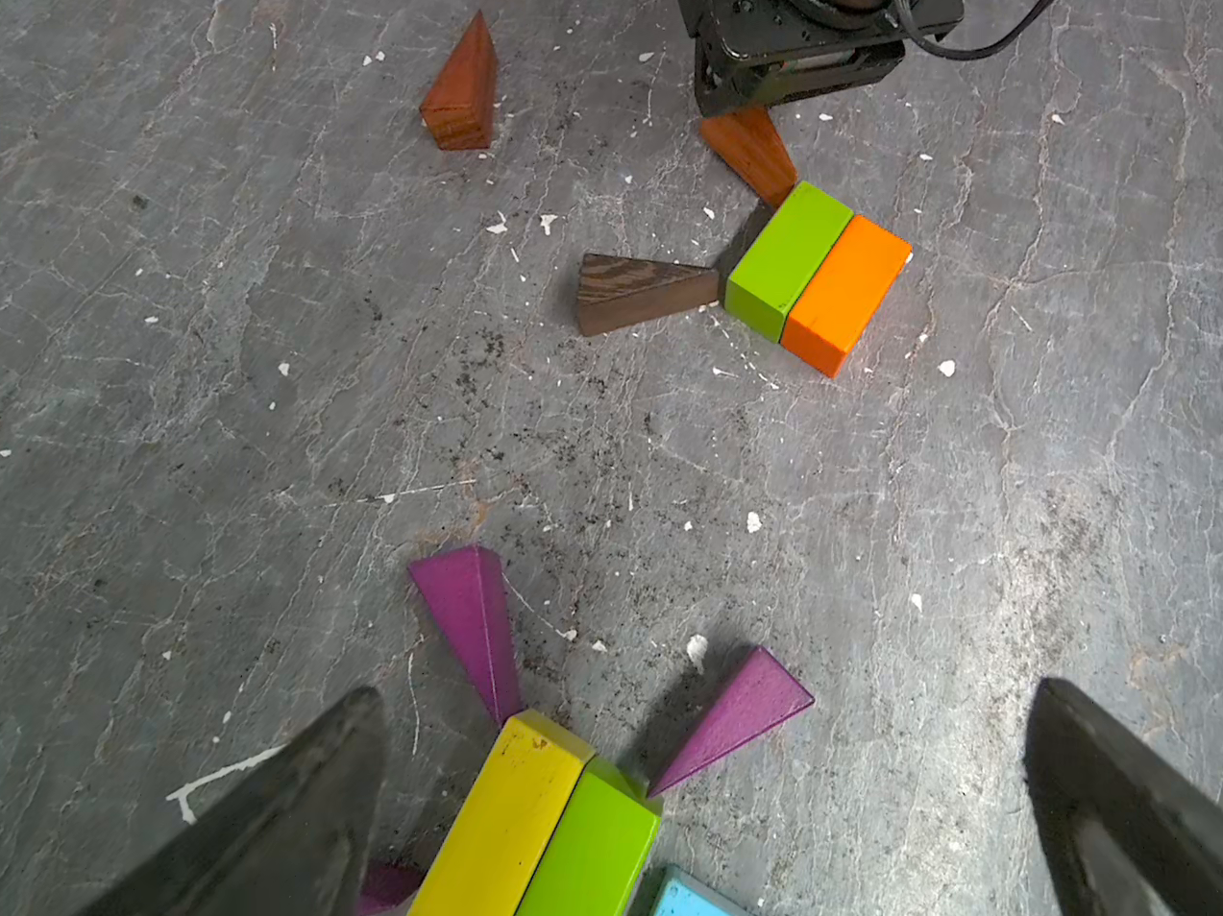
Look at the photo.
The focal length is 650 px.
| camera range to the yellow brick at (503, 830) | 20.5 cm |
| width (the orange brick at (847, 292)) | 3.0 cm |
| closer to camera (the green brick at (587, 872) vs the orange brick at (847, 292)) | the green brick |
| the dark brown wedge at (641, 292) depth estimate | 27.5 cm |
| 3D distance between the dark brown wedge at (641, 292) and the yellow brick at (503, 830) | 18.5 cm |
